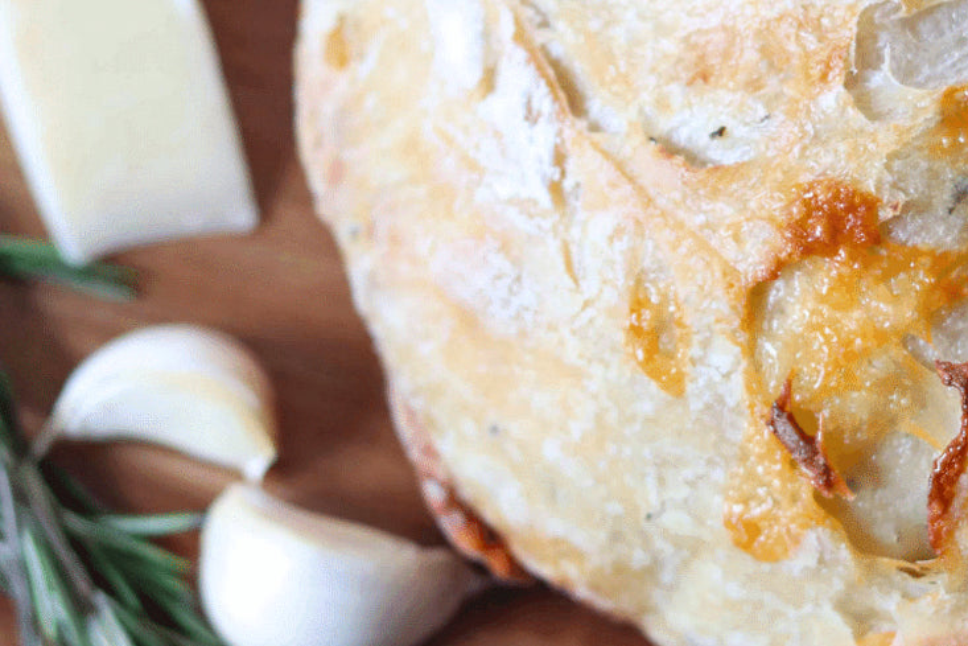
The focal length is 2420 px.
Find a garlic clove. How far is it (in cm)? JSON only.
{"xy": [318, 587], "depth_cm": 25.4}
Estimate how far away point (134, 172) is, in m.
0.282
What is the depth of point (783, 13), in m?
0.221
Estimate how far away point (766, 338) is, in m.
0.223
